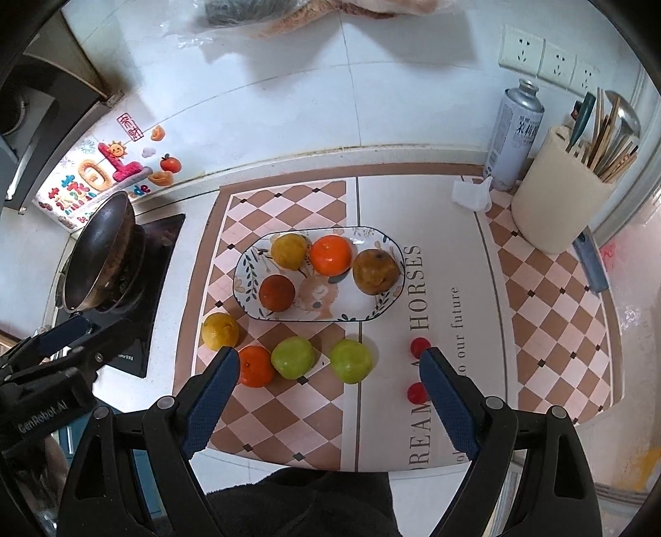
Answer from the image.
If one person said the spray can near [503, 144] is left of the lemon near [219, 327] and another said the lemon near [219, 327] is left of the spray can near [503, 144], which claim would be right, the first claim or the second claim? Return JSON.
Answer: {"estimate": "the second claim"}
Which would be the incorrect pick if the instruction was 'take the one on the left in this view', the green apple near [352, 364] or the lemon near [219, 327]? Return JSON.
Answer: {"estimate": "the green apple"}
Would taping a card over the right half of the image leave the spray can near [503, 144] mostly uncovered? Return JSON.
Answer: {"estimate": "no"}
